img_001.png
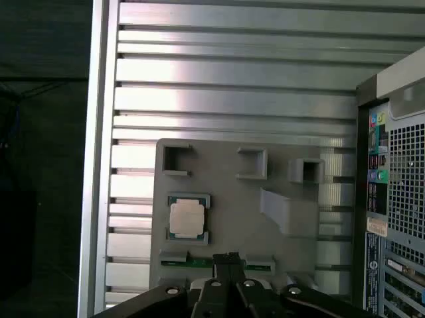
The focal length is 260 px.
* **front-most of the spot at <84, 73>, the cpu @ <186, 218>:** the cpu @ <186, 218>
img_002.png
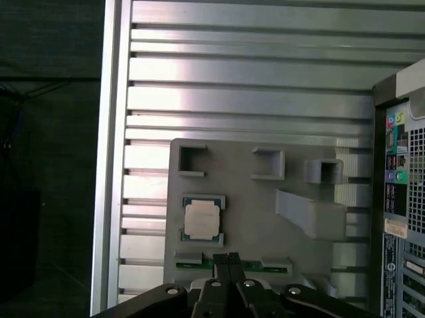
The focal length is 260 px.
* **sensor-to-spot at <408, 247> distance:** 0.30 metres
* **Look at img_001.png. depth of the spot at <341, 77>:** 0.36 metres
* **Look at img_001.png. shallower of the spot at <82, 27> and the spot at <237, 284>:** the spot at <237, 284>
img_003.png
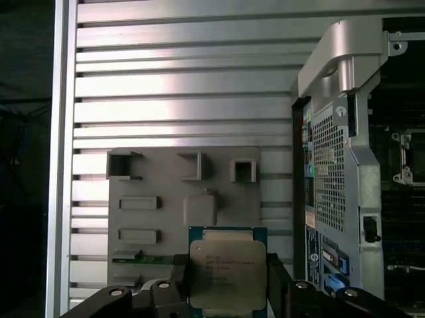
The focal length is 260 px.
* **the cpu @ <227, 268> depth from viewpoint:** 0.15 metres
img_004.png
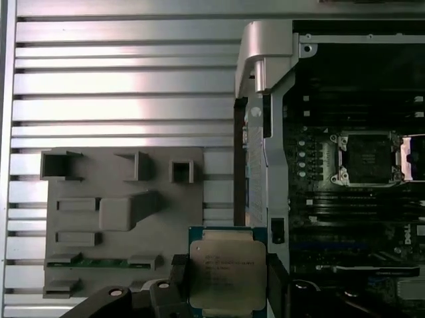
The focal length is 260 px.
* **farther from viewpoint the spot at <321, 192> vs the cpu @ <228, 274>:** the spot at <321, 192>
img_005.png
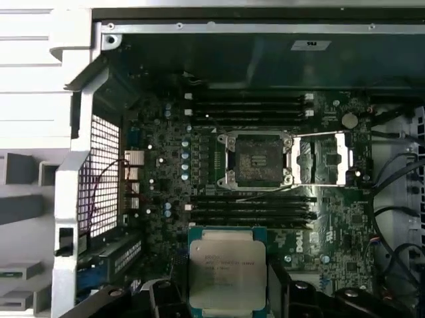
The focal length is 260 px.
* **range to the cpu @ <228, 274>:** 0.15 metres
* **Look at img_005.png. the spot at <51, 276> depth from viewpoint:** 0.34 metres
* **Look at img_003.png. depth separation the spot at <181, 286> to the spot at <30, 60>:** 1.23 metres
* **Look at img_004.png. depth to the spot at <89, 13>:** 0.39 metres
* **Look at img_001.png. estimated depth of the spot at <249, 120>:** 0.36 metres
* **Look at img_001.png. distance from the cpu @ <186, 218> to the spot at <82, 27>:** 1.28 metres
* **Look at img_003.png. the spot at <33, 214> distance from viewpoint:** 1.21 metres
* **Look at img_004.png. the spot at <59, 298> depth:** 0.34 metres
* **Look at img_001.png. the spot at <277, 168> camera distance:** 0.35 metres
